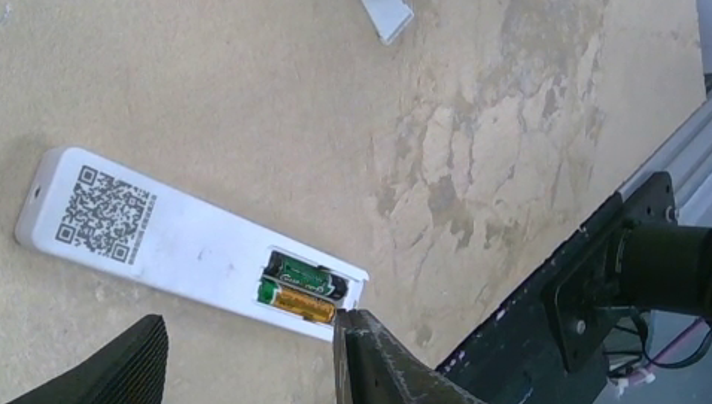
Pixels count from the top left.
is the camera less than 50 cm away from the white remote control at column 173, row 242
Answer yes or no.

yes

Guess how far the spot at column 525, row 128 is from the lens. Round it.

42 cm

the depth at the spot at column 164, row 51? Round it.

24 cm

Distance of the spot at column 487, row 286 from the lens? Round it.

40 cm

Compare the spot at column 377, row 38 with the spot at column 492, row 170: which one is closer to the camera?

the spot at column 377, row 38

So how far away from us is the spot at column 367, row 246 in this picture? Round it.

32 cm

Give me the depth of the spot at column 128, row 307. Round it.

23 cm

